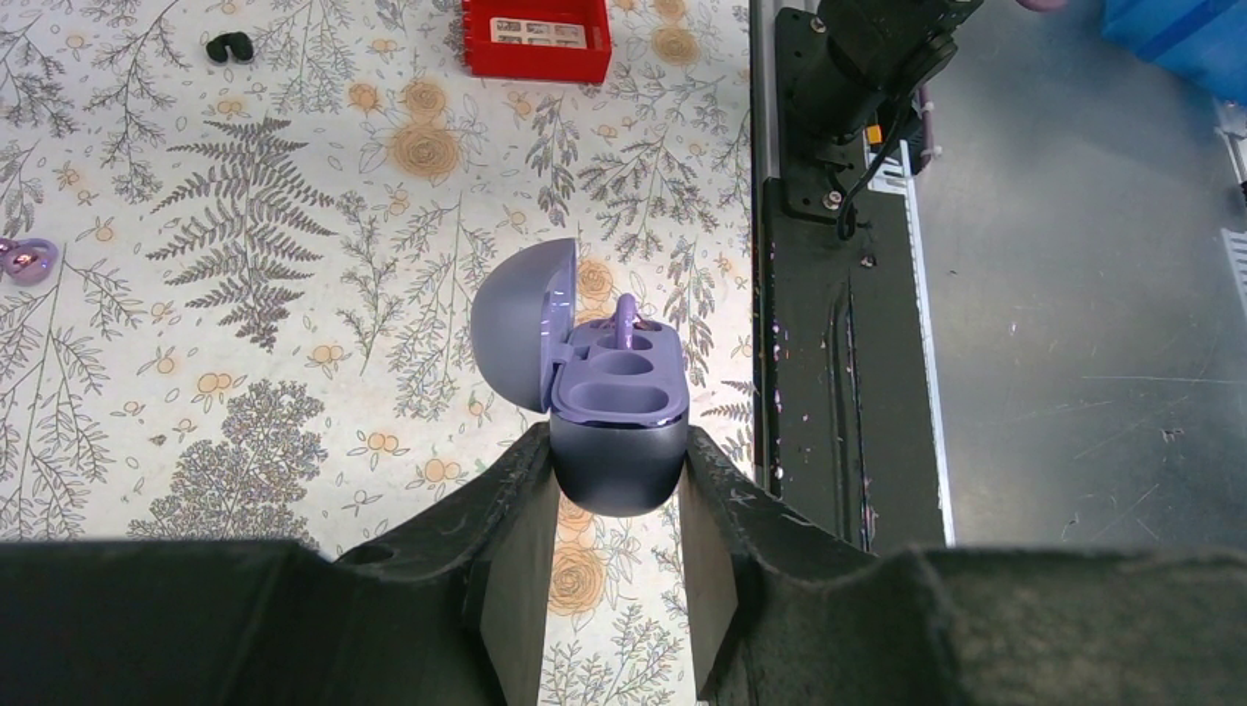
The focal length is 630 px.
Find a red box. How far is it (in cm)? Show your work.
Position in the image: (496, 59)
Edges: (465, 41), (611, 41)
Apparent size = 611 - 465 = 146 px
Real size: about 10.1 cm
Distance from the camera = focal length * real size / apparent size = 630 * 10.1 / 146 = 43.6 cm
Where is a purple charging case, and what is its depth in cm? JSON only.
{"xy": [594, 374], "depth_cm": 12.6}
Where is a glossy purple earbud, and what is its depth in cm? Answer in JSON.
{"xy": [37, 253], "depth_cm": 33.6}
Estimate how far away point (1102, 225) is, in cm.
55.1
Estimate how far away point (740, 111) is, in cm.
49.6
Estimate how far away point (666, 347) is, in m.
0.143
